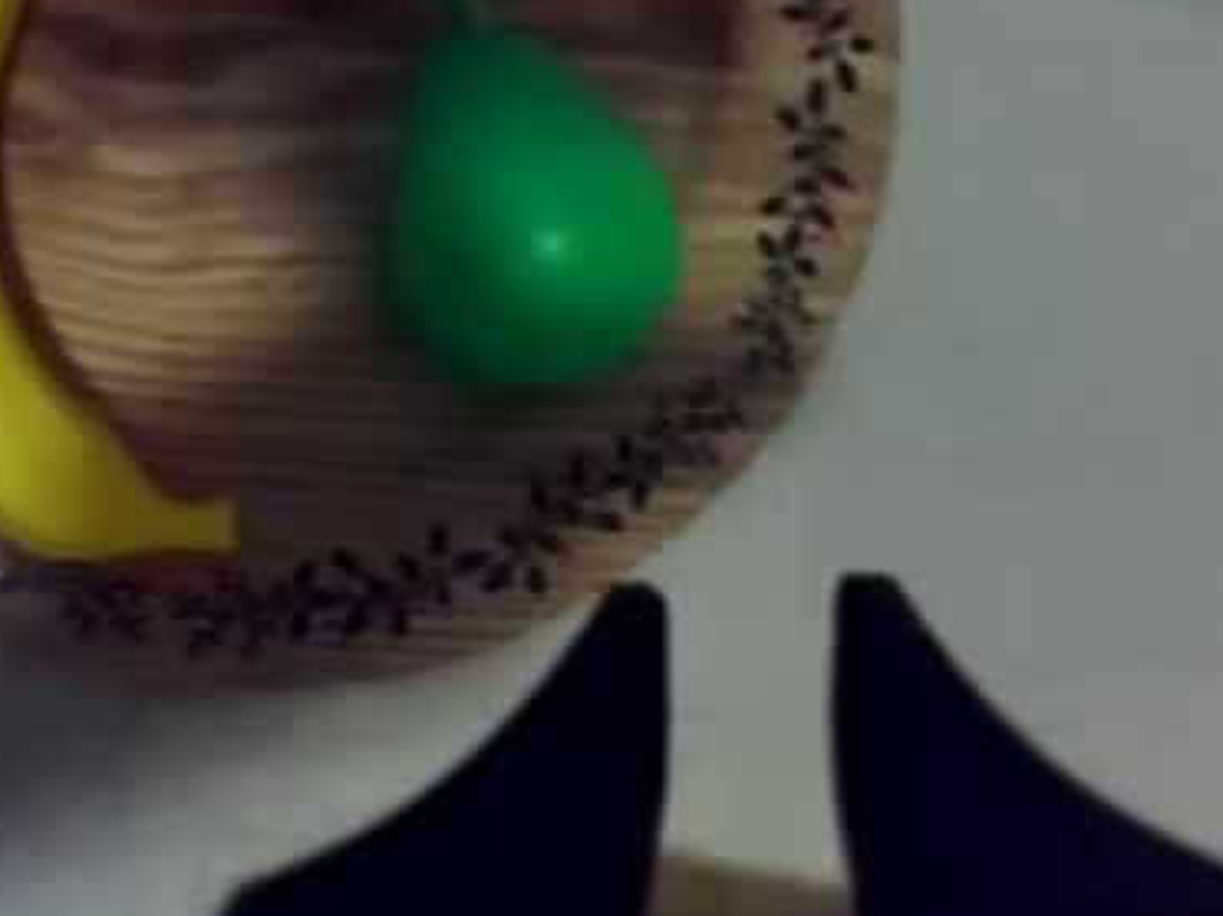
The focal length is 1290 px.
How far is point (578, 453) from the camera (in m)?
0.299
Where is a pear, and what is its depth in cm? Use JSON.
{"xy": [525, 242], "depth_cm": 24.4}
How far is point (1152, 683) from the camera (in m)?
0.398
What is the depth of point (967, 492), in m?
0.360
